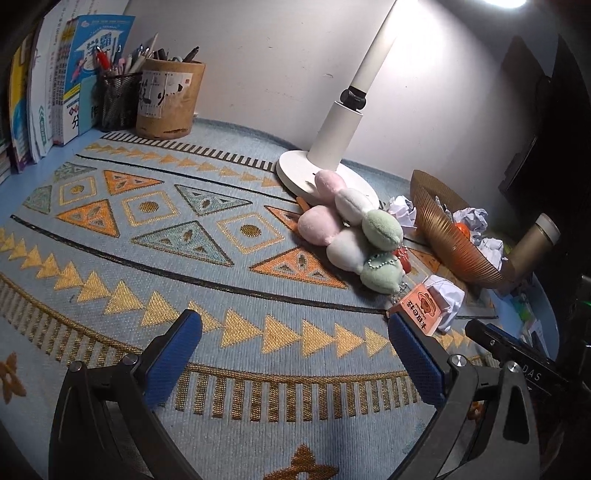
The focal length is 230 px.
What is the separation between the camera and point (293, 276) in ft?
0.603

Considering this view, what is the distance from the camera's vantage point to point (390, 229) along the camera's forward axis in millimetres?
177

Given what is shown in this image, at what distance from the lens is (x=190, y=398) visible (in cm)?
9.4

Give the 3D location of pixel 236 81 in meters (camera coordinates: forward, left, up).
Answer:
(0.289, 0.092, 0.268)

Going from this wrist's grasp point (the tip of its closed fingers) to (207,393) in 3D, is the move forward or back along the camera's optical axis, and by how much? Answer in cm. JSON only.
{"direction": "back", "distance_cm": 3.0}

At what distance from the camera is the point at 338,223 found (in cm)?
20.9

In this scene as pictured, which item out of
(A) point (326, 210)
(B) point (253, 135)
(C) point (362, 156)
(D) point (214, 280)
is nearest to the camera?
(D) point (214, 280)

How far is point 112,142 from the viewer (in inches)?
8.86

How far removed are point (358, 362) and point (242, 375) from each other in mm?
84

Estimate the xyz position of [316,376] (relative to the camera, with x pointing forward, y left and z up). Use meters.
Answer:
(0.130, -0.015, -0.084)

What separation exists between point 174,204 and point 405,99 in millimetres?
398

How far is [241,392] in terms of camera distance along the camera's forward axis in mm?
108

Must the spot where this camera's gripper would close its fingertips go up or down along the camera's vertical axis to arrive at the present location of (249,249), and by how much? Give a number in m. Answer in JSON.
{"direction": "up", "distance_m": 0.032}

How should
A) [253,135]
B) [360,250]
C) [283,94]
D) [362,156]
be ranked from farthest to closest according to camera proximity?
[362,156], [253,135], [283,94], [360,250]

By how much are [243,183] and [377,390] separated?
245 mm

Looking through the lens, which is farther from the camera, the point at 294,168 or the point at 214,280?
the point at 294,168

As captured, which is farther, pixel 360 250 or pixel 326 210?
pixel 326 210

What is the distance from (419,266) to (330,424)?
0.762 feet

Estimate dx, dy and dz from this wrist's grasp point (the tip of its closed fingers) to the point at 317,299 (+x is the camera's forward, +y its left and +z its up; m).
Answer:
(0.045, -0.019, -0.007)

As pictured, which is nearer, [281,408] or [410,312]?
[281,408]

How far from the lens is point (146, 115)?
0.758ft

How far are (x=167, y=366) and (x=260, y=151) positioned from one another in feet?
1.065

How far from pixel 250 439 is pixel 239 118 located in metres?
0.414

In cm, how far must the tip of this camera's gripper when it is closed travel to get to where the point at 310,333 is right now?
3.7

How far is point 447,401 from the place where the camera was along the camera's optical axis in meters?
0.045

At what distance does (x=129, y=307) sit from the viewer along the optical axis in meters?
0.114

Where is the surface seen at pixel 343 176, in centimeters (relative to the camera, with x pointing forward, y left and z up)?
(33.1, -7.8, 10.7)
